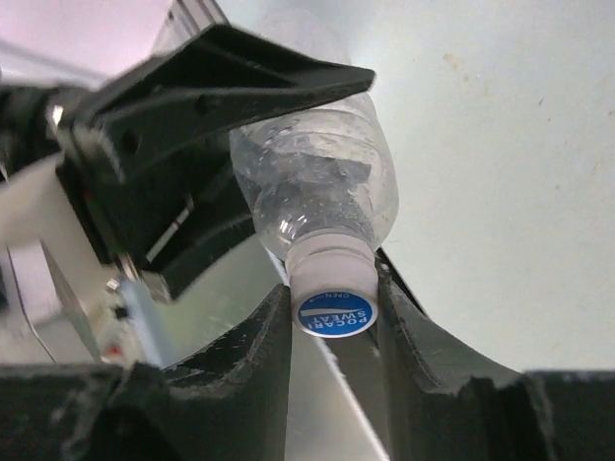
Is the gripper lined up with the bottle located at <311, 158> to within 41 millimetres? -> yes
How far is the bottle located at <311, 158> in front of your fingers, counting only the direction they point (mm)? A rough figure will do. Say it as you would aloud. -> fifty millimetres
